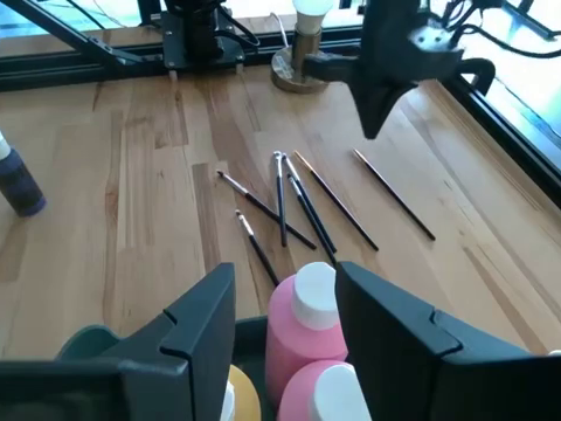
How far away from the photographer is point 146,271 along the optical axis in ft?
1.201

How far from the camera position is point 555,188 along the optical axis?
451 millimetres

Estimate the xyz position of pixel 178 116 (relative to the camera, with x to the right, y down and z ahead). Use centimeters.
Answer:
(-14.5, -13.3, 52.7)

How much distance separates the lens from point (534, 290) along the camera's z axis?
14.85 inches

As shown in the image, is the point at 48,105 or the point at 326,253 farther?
the point at 48,105

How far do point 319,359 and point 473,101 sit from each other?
506 mm

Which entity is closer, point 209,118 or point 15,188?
point 15,188

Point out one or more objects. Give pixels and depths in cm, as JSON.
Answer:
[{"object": "pink squeeze bottle", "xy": [307, 310], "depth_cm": 17.6}]

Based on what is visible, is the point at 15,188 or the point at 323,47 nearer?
the point at 15,188

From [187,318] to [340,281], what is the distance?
0.047 metres

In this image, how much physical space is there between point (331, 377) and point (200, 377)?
0.349 ft

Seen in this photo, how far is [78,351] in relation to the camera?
0.799 feet

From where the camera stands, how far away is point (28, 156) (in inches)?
18.18

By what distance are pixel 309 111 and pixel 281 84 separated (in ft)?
0.226

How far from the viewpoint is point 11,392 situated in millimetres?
33

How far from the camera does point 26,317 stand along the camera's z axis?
327 mm

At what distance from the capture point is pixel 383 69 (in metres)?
0.405

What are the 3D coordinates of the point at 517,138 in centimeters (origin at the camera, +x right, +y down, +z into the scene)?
(30.2, -9.2, 50.1)
